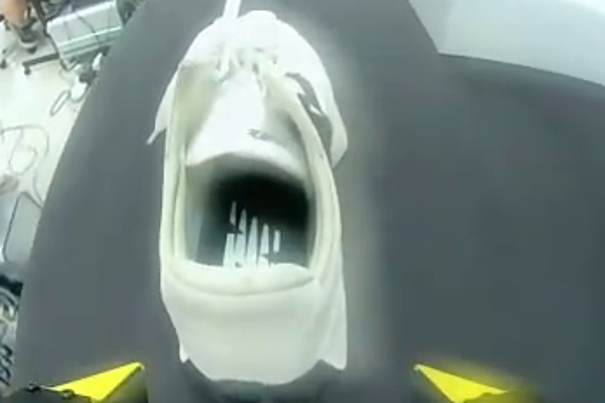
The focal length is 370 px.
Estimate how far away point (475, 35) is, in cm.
29.4
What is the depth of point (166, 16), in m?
0.388
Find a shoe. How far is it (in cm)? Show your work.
Location: (250, 119)
Endpoints: (163, 183), (332, 173)
Apparent size = sqrt((332 - 163)^2 + (183 - 173)^2) = 169 px
Actual size ≈ 7.1 cm
Distance = focal length * actual size / apparent size = 370 * 7.1 / 169 = 15.5 cm
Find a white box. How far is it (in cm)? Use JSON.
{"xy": [522, 7], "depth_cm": 25.0}
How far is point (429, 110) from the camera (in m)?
0.281
